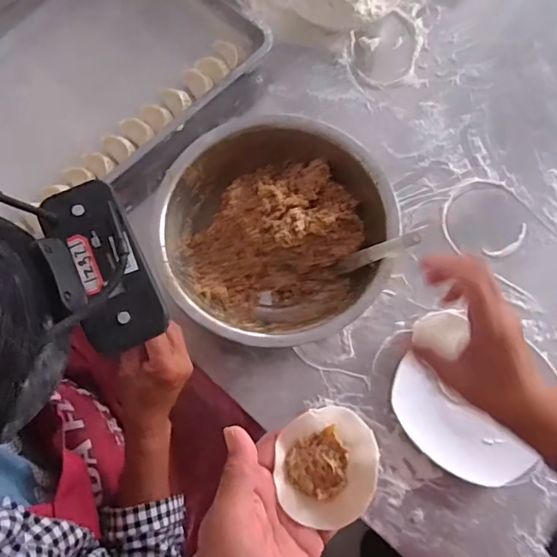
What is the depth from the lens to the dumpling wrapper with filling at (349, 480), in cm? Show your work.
Opposite edges: (327, 405), (327, 531)
Real size across the view ≈ 8.4 cm
Size in the image = 531 - 405 = 126 px
Focal length ≈ 520 px
Depth = focal length * real size / size in the image = 520 * 8.4 / 126 = 34.7 cm
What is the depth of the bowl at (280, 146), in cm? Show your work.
Opposite edges: (156, 227), (401, 227)
Real size across the view ≈ 30.5 cm
Size in the image = 401 - 156 = 245 px
Depth = focal length * real size / size in the image = 520 * 30.5 / 245 = 64.7 cm
